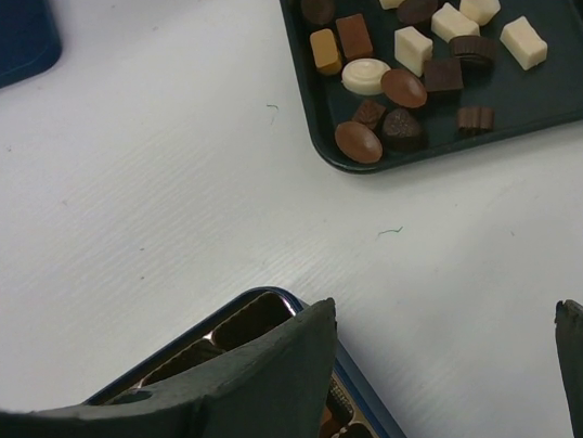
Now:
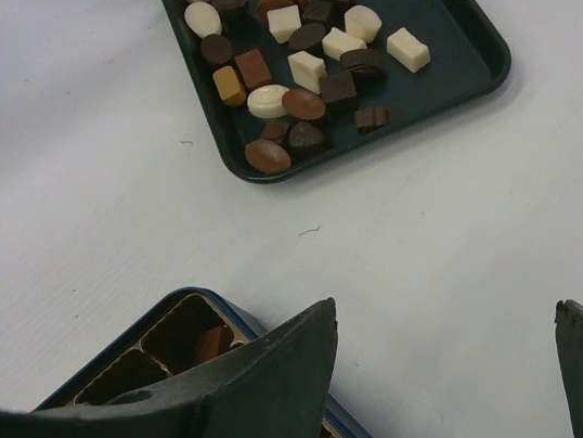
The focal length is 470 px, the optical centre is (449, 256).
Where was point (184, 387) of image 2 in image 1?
on the gripper
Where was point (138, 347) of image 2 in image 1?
[209, 337]
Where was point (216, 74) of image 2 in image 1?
[313, 36]
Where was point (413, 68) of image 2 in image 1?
[526, 66]
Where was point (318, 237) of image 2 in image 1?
[398, 240]
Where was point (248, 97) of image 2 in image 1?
[344, 67]
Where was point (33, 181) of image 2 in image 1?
[112, 122]
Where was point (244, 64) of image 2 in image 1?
[345, 29]
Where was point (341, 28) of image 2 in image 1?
[455, 5]
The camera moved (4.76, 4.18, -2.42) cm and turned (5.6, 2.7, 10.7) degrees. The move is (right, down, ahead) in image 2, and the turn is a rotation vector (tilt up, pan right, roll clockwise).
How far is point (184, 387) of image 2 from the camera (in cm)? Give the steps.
Match in image 1: it moves with the camera, so can't triangulate
Depth by eye ≈ 8.0 cm
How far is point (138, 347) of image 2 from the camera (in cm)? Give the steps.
Match in image 1: (209, 337)
Lens distortion: small
With the camera's turn undone = (209, 337) rotated by (-5.6, -2.7, -10.7) degrees = (198, 436)
Shift in y = 436 - 347 = 89 px
Pixels from centre = 436 - 256 = 180 px
Depth = (focal length * move down - pixels from centre * move ahead) / shift = (470 * 4.18 - 180 * (-2.42)) / 89 = (1964.6 - (-435.6)) / 89 = 2400.2 / 89 = 27.0 cm
